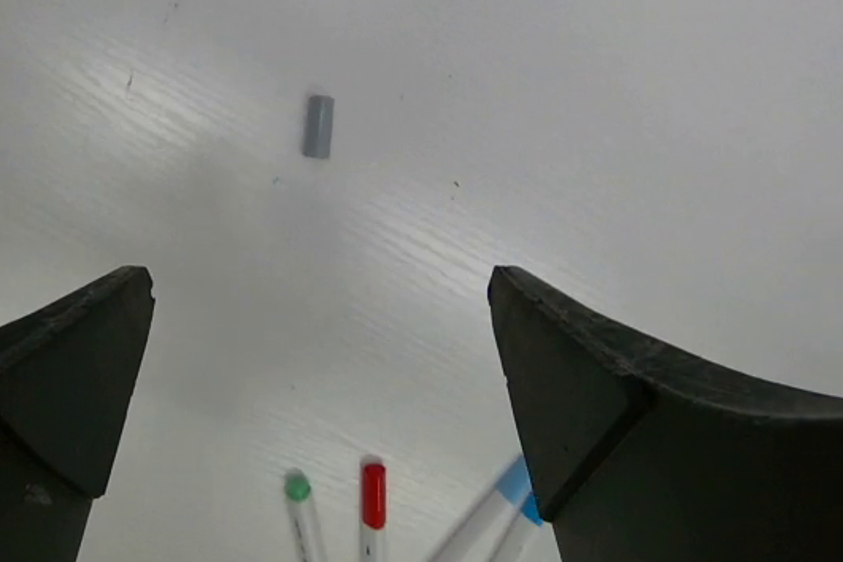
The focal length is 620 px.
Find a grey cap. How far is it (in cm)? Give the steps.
Pixel: (319, 126)
Edge pixels: (315, 157), (321, 95)
Size in the image = sqrt((321 - 315)**2 + (157 - 95)**2) = 62 px
Actual size ~ 3.0 cm
Depth = focal length * actual size / size in the image = 620 * 3.0 / 62 = 30.0 cm
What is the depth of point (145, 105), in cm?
29.0
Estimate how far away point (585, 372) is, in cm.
9.3
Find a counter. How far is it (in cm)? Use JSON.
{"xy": [594, 10], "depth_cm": 34.0}
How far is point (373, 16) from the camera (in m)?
0.312
